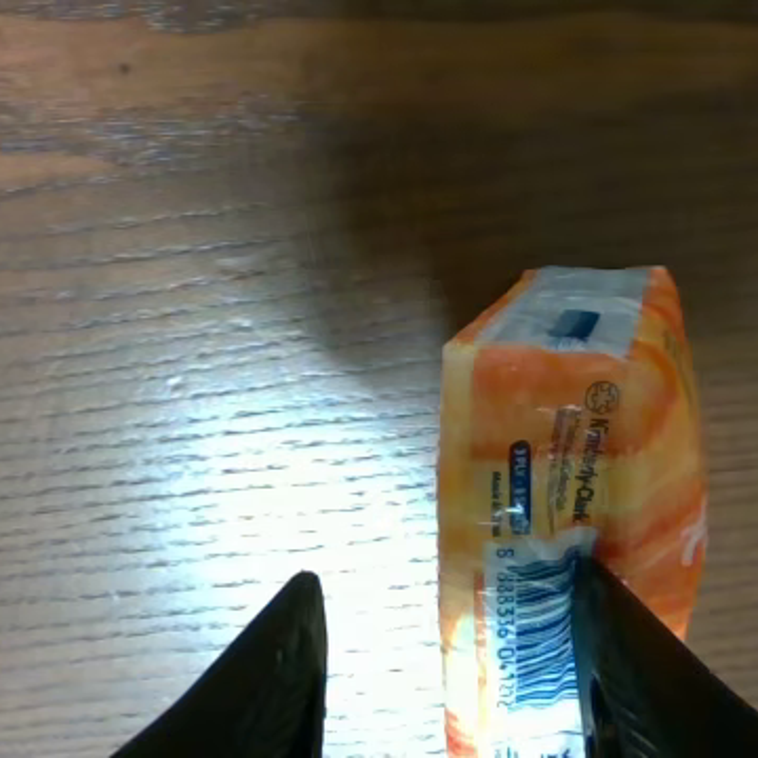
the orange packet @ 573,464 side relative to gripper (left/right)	Right
